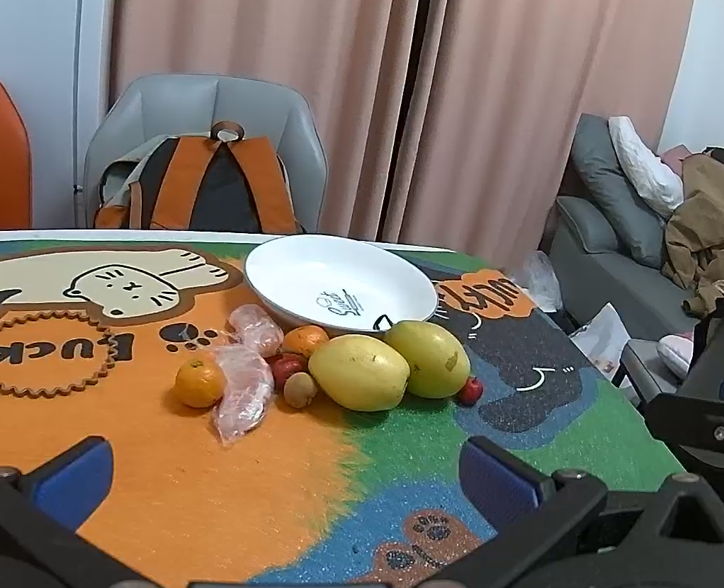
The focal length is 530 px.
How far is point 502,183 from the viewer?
2076mm

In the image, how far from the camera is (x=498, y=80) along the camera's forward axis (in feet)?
5.99

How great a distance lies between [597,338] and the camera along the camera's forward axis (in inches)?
71.07

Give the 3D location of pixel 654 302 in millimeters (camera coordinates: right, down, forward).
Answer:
(1085, 22, 1732)

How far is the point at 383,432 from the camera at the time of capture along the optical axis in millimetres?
417

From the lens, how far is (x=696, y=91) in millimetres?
2198

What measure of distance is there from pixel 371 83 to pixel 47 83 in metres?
1.04

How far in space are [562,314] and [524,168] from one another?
0.63 m

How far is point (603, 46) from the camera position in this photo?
76.74 inches

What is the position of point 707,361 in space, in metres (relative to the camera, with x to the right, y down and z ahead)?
(0.765, 0.136, 0.968)

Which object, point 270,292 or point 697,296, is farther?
point 697,296

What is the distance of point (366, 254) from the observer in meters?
0.63

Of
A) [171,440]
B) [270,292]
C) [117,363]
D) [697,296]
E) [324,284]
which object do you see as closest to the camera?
[171,440]

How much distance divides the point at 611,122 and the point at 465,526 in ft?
7.68

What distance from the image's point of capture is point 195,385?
0.38 meters

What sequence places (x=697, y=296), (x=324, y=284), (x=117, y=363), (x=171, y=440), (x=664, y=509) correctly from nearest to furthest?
(x=664, y=509)
(x=171, y=440)
(x=117, y=363)
(x=324, y=284)
(x=697, y=296)

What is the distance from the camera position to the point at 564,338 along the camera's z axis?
0.63 m

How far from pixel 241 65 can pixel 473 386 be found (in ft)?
4.70

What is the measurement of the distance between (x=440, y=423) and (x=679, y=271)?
75.67 inches

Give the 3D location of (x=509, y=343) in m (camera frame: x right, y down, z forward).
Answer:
(0.171, 0.056, 0.588)

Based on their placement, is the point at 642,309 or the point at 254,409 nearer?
the point at 254,409

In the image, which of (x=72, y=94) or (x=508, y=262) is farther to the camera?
(x=508, y=262)

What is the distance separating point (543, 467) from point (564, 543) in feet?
1.23
